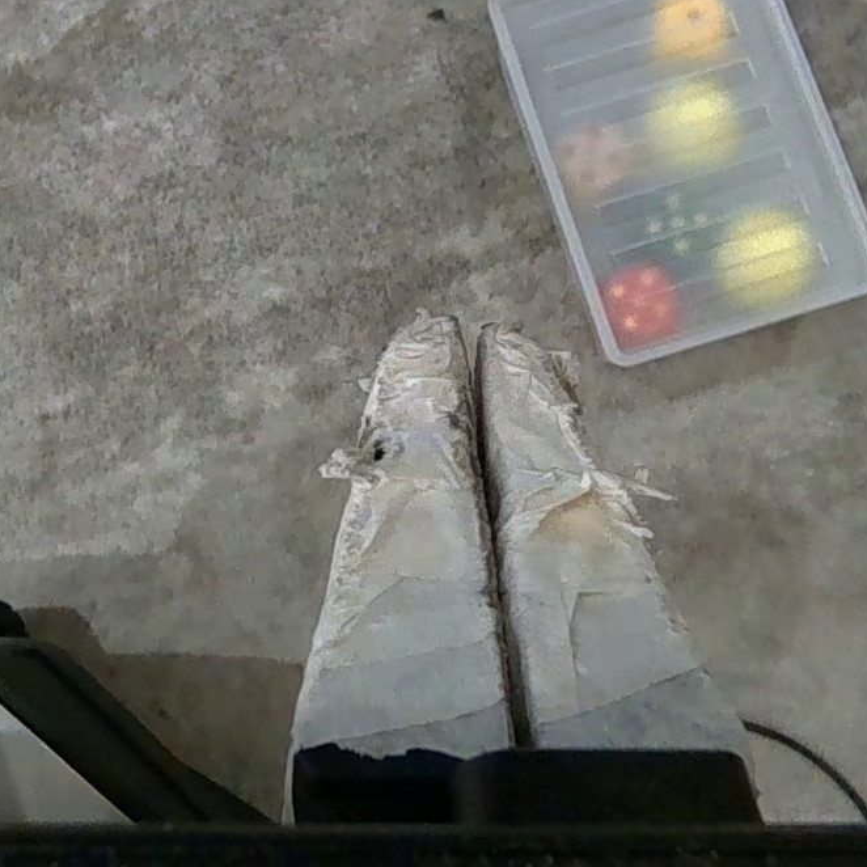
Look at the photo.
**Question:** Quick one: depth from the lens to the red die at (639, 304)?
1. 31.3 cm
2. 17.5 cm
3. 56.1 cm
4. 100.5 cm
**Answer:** 3.

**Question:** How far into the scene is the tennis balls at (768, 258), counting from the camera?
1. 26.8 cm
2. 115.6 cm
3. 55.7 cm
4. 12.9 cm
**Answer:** 3.

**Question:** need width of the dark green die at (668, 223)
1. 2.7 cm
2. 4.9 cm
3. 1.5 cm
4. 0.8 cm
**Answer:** 2.

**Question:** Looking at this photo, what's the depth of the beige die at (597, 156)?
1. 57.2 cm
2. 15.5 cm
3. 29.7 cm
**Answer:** 1.

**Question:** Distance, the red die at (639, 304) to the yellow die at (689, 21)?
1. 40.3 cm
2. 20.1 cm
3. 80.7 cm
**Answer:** 2.

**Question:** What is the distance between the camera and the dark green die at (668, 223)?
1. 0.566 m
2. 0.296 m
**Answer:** 1.

